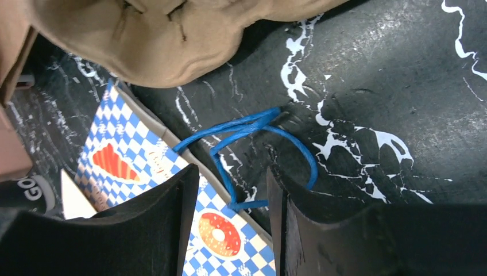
Q1. The distance from the gripper fingertips to the plain brown bag at (159, 41) is what?
A1. 114 mm

